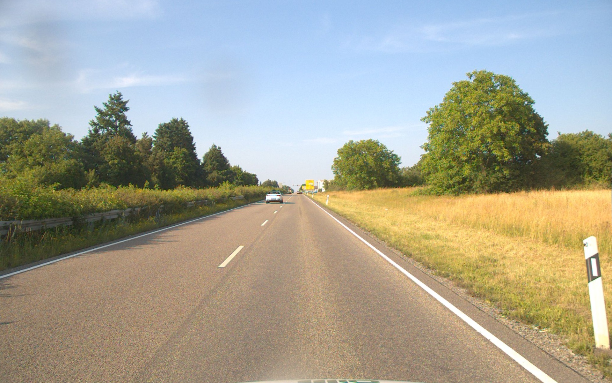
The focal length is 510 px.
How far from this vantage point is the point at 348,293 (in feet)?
25.3

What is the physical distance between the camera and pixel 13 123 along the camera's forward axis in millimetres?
69155

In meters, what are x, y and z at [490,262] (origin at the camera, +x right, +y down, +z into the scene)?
(3.85, 1.52, 11.04)

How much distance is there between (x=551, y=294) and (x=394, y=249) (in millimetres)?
6735

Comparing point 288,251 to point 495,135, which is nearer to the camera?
point 288,251

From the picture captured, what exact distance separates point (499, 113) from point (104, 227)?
43787 millimetres

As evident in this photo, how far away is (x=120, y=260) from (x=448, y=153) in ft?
141

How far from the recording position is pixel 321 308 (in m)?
6.74

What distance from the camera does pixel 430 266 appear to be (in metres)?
10.8

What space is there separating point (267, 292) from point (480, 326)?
3.19 m

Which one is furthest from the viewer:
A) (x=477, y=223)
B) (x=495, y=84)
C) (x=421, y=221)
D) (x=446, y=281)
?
(x=495, y=84)

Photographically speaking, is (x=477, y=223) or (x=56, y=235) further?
(x=477, y=223)

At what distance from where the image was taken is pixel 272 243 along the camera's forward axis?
14.8 m

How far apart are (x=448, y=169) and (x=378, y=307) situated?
45202 millimetres

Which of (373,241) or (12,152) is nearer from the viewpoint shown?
(373,241)

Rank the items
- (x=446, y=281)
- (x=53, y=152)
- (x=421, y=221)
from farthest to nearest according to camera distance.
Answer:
1. (x=53, y=152)
2. (x=421, y=221)
3. (x=446, y=281)

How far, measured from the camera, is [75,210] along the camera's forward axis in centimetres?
1410

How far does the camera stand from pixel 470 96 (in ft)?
154

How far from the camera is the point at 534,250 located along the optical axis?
13776 millimetres

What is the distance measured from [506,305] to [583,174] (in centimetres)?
5281

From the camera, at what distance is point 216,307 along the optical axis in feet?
22.2

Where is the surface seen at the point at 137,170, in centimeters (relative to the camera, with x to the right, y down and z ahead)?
(-2495, -248, 7396)

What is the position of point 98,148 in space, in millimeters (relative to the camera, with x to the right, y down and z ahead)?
(-30230, -5352, 73134)
